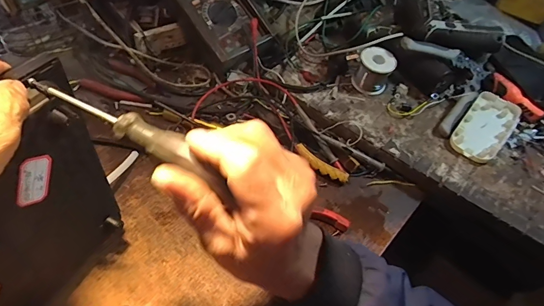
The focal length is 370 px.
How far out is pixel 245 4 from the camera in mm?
581

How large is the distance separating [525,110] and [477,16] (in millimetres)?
265

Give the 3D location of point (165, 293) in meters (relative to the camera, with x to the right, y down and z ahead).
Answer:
(-0.107, 0.141, 0.373)

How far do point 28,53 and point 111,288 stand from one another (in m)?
0.408

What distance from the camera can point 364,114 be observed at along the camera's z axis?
0.542 metres

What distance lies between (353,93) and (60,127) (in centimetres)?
41.2

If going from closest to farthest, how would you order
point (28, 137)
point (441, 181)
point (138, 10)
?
point (28, 137), point (441, 181), point (138, 10)

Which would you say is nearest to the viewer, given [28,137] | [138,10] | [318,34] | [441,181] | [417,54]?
[28,137]

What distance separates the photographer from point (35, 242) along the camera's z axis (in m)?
0.298

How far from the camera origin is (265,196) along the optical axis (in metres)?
0.207

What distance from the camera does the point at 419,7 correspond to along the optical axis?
0.599 meters

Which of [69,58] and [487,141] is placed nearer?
[487,141]

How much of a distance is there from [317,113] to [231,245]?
1.111ft

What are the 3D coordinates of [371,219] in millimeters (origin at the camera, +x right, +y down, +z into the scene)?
(124, 82, 464)

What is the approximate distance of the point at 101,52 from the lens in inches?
23.35

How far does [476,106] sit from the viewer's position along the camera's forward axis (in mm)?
548

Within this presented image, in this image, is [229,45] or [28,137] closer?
[28,137]

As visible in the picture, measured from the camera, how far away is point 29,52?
56.7cm

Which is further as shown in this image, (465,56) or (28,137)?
(465,56)

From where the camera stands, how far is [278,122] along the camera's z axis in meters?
0.519

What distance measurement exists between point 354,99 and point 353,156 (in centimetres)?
10.5

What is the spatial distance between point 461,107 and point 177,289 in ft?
1.496

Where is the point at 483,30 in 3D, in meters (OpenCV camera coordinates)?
(0.323, -0.187, 0.570)
